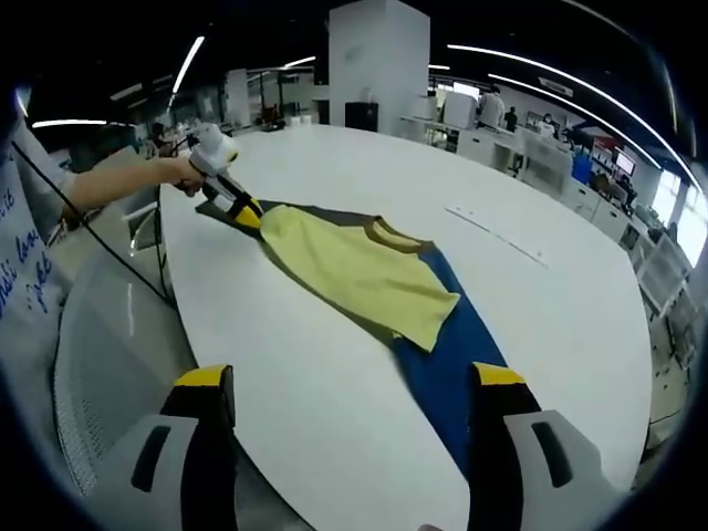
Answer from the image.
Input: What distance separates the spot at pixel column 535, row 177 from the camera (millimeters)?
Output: Estimated at 1281 mm.
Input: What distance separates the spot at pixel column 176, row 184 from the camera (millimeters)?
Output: Estimated at 315 mm.
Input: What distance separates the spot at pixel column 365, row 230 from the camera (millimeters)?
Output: Estimated at 429 mm.
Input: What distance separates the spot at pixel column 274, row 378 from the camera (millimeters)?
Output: Estimated at 227 mm.
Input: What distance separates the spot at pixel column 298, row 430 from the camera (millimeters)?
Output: Estimated at 185 mm.
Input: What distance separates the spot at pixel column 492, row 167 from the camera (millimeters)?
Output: Estimated at 1875 mm.
